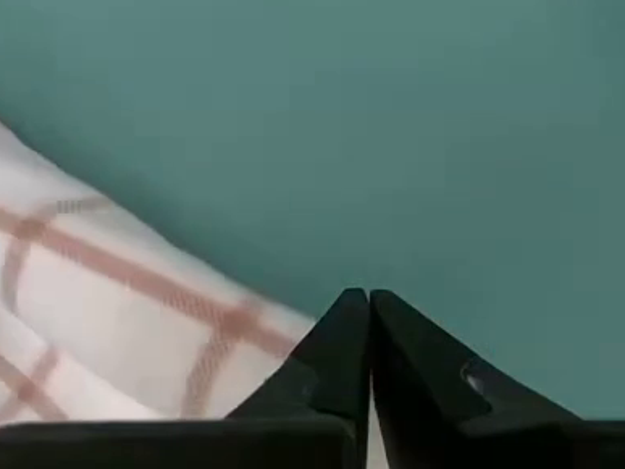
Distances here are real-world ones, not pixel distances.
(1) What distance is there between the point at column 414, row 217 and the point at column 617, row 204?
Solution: 0.072 meters
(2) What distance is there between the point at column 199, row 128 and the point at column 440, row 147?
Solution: 0.092 meters
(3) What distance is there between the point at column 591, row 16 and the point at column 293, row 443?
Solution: 0.215 meters
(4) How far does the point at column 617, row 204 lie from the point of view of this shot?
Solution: 0.184 meters
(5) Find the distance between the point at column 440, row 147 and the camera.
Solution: 0.192 meters
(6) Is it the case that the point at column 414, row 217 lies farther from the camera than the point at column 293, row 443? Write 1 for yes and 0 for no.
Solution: 1
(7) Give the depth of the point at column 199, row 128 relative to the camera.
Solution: 0.202 meters
